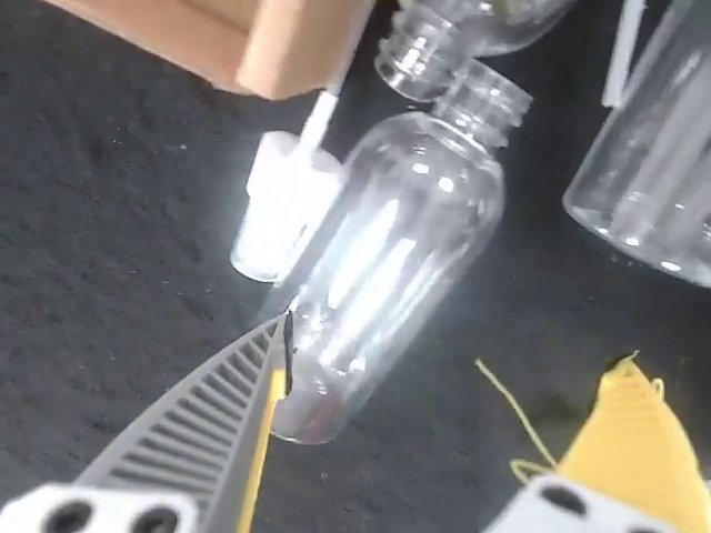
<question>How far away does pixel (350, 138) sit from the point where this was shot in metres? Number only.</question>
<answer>0.16</answer>
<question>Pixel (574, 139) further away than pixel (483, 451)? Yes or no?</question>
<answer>no</answer>
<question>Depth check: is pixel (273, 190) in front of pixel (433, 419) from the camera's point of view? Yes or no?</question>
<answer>yes</answer>
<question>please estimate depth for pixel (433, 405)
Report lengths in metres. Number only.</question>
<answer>0.18</answer>
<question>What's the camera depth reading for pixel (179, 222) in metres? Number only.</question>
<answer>0.19</answer>
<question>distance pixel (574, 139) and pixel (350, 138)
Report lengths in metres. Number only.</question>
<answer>0.06</answer>
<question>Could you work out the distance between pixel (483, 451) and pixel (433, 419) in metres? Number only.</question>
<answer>0.02</answer>
